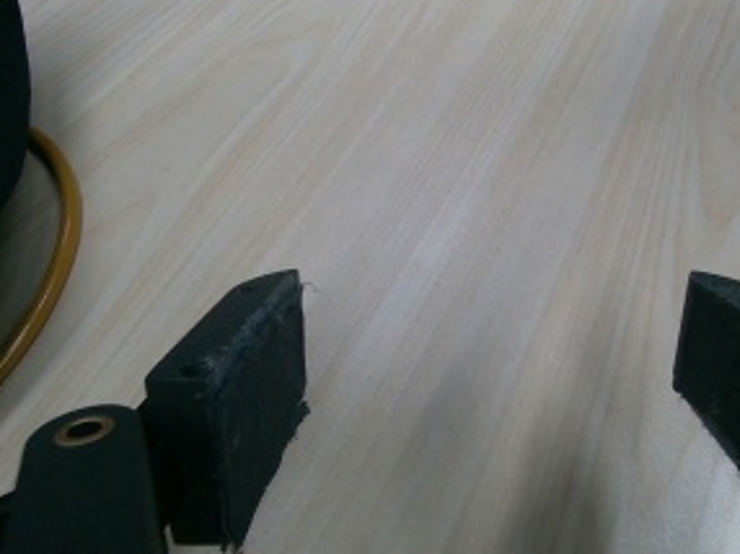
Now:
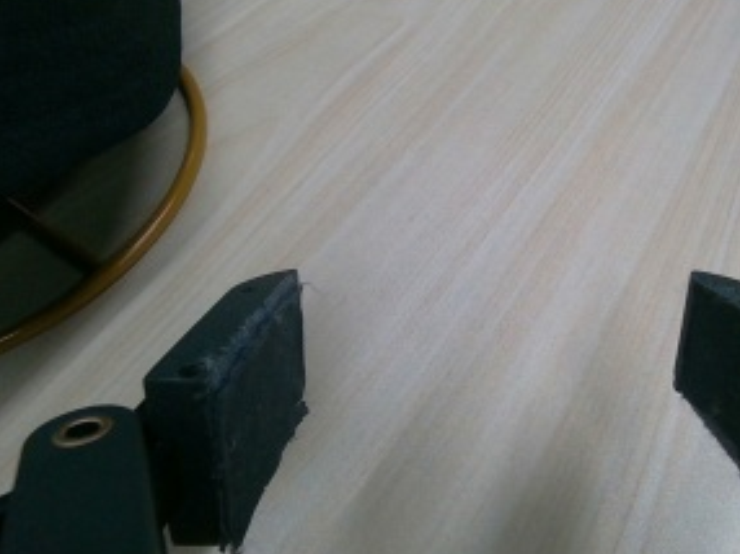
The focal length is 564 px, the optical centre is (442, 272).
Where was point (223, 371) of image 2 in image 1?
on the gripper
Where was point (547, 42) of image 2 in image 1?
[441, 74]
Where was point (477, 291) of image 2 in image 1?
[371, 372]
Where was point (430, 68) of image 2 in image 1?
[319, 118]
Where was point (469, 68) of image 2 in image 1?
[360, 113]
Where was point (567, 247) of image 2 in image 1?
[466, 309]
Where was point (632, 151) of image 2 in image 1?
[533, 190]
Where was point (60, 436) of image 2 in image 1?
on the gripper
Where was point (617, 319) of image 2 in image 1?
[520, 388]
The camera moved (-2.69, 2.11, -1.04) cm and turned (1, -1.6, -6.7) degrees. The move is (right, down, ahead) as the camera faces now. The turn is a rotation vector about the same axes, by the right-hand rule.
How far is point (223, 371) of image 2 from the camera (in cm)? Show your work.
In image 1: it moves with the camera, so can't triangulate
Depth: about 7.0 cm
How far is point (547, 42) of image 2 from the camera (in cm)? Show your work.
In image 1: (441, 74)
Lens distortion: small
Without the rotation = (441, 74) rotated by (-1, 1.6, 6.7) degrees = (479, 87)
Parallax in x = 479 - 547 = -68 px
Pixels from centre = 479 - 442 = 37 px
Depth = (focal length * move right - pixels from centre * move ahead) / parallax = (564 * (-2.69) - 37 * (-1.04)) / (-68) = (-1517.16 - (-38.48)) / (-68) = -1478.68 / (-68) = 21.7 cm
